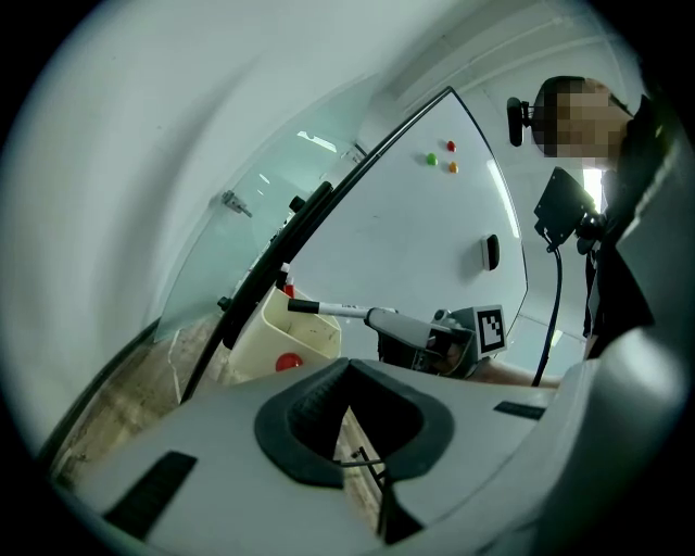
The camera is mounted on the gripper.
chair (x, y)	Not in this picture
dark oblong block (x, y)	x=490, y=252
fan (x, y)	Not in this picture
